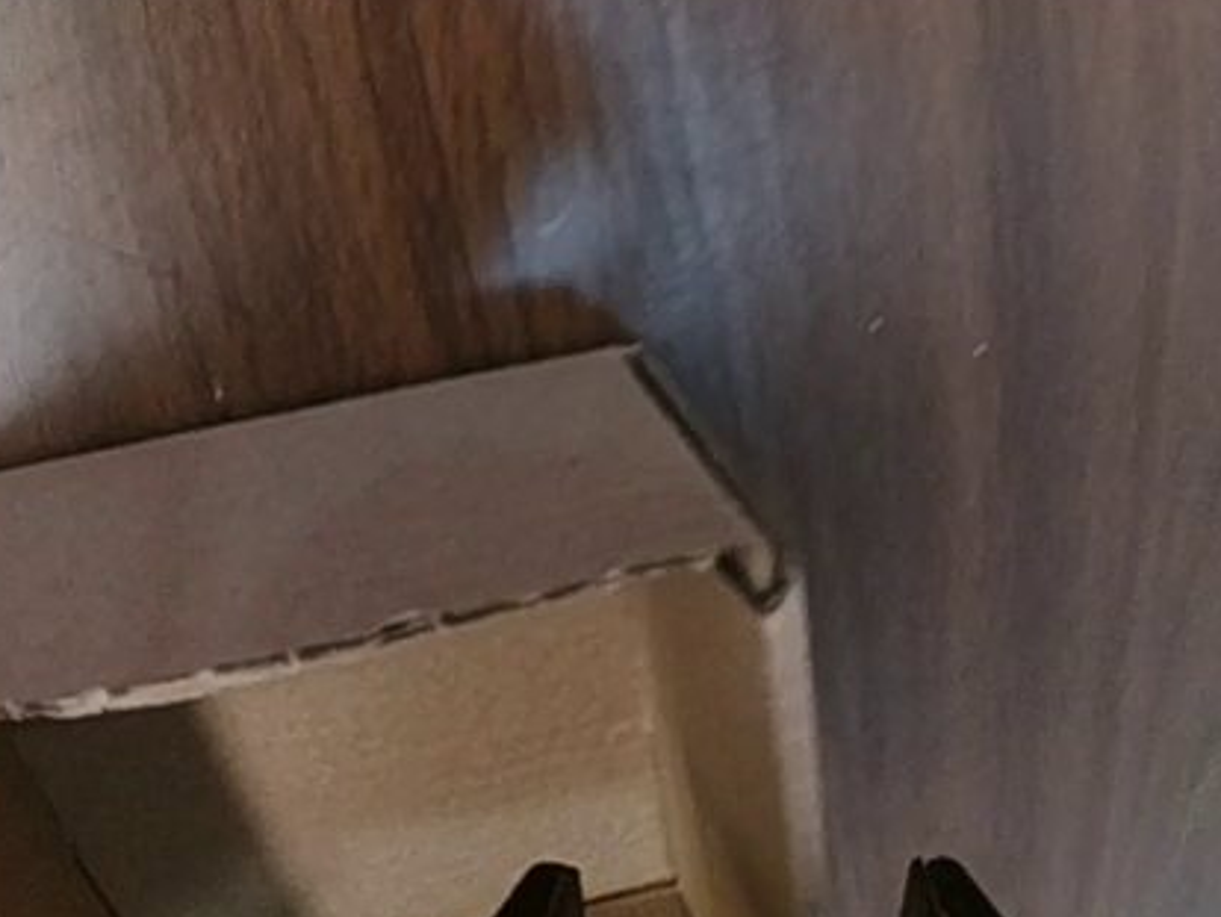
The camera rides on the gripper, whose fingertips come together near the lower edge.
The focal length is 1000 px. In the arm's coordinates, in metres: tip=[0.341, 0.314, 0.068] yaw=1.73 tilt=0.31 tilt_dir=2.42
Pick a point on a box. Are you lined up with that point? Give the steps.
Box: pixel (172, 744)
Going straight down, the gripper lands at: (661, 691)
Error right in the picture ~ -0.076 m
Error up in the picture ~ -0.008 m
Picture right, in the arm's axes = (cos(yaw), sin(yaw)) = (cos(1.73), sin(1.73)) = (-0.159, 0.987)
Picture up, in the arm's axes = (-sin(yaw), cos(yaw)) = (-0.987, -0.159)
Move = error right * picture right + error up * picture up = -0.076 * (-0.159, 0.987) + (-0.008) * (-0.987, -0.159) = (0.020, -0.074) m
New position = tip + move = (0.341, 0.314) + (0.020, -0.074) = (0.361, 0.240) m
Length of the move = sqrt(0.020**2 + (-0.074)**2) = 0.077 m
Lined up (within 0.02 m)? 0.077 >= 0.02, so no
